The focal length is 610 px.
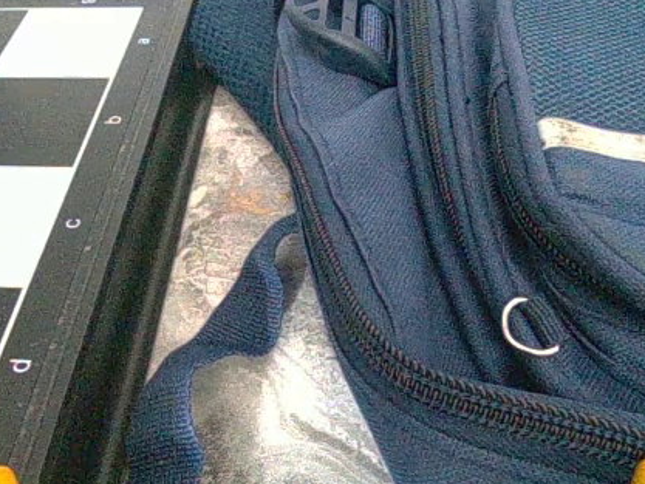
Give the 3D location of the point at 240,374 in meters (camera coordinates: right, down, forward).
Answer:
(-0.023, 0.037, 0.167)

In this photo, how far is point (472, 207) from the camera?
139 mm

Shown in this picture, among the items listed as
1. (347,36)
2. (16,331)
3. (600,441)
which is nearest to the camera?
(600,441)

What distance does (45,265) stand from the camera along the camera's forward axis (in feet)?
0.461

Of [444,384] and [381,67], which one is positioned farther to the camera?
[381,67]

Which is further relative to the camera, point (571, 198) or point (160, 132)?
point (160, 132)

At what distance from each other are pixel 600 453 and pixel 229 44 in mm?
200

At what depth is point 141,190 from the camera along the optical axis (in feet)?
0.552

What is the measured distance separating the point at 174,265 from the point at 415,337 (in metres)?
0.096

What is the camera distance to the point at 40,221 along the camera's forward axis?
0.489 ft

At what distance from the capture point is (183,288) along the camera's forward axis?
186 mm

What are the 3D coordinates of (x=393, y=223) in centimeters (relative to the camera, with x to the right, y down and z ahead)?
(1.6, -0.4, 14.1)

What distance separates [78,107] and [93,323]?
75mm

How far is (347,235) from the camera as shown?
13.1 cm

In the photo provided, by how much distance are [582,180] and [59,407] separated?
11.9cm

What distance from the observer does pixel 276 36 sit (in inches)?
7.75

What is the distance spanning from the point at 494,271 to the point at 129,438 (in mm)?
96

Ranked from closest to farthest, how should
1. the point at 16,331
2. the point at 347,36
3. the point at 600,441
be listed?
the point at 600,441 → the point at 16,331 → the point at 347,36

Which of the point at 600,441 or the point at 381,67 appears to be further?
the point at 381,67

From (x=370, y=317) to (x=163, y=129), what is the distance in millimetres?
107

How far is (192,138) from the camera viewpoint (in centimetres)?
22.4

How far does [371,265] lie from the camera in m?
0.128

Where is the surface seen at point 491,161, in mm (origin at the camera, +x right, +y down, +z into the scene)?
(41, -19, 149)
